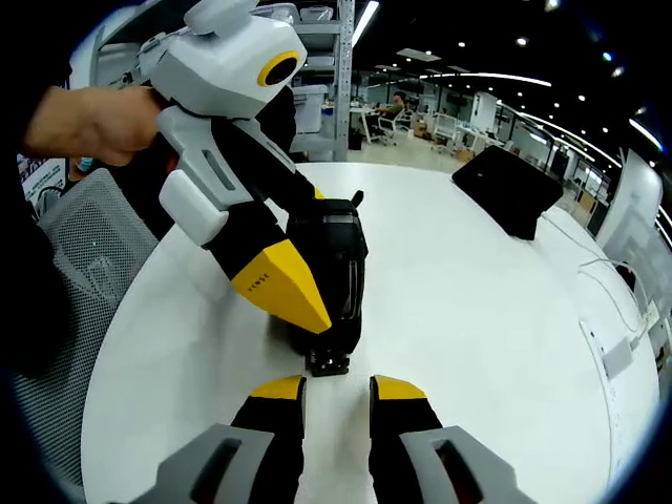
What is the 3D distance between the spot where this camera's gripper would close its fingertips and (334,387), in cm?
2.2

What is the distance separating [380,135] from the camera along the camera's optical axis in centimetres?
361.1

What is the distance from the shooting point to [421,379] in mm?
137

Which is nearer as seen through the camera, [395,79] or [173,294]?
[173,294]

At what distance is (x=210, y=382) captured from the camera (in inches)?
4.95

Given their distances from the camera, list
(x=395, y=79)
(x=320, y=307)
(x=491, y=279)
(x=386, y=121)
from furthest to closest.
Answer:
1. (x=395, y=79)
2. (x=386, y=121)
3. (x=491, y=279)
4. (x=320, y=307)

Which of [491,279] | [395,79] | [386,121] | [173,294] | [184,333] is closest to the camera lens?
[184,333]

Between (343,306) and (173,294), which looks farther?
(173,294)

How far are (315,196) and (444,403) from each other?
0.187 meters

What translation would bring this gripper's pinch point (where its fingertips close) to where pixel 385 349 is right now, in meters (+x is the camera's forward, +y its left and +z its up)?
(0.031, -0.031, 0.000)

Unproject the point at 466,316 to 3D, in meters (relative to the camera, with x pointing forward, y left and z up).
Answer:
(0.177, -0.118, -0.046)

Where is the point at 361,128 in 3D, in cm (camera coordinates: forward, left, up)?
(342.2, -41.6, 248.5)

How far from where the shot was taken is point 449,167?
114.48 inches

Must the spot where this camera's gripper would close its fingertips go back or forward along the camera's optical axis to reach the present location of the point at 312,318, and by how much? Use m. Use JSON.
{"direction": "back", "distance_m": 0.028}

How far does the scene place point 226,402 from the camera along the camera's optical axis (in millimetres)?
117

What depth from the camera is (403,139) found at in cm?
402.3

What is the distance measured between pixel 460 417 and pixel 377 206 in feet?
0.935

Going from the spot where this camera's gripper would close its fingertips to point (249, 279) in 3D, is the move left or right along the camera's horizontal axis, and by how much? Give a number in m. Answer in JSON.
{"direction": "left", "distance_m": 0.041}

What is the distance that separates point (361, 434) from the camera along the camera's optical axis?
0.360 feet

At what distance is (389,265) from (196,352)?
197 mm

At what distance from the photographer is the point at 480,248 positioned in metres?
0.257

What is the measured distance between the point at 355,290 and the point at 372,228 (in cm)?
16.8

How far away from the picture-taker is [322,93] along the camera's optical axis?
794mm

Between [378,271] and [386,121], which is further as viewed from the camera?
[386,121]

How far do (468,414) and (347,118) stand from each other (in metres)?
0.952

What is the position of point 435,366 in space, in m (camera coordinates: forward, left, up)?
(0.144, -0.073, -0.075)

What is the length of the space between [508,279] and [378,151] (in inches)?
139.99
